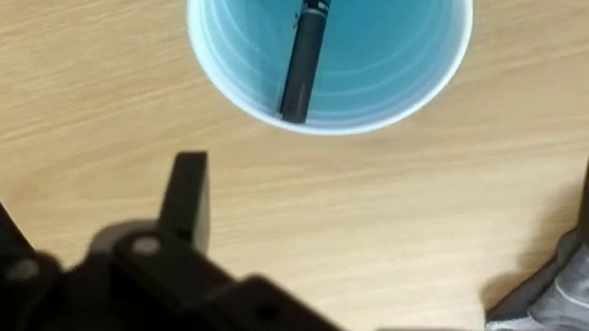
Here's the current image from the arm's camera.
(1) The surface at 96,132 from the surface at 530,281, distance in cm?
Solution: 31.3 cm
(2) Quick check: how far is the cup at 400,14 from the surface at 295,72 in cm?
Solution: 5.3 cm
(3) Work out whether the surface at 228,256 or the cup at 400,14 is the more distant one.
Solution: the surface at 228,256
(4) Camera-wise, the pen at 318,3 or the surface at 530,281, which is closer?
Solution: the pen at 318,3
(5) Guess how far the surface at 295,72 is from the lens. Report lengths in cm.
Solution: 26.0 cm
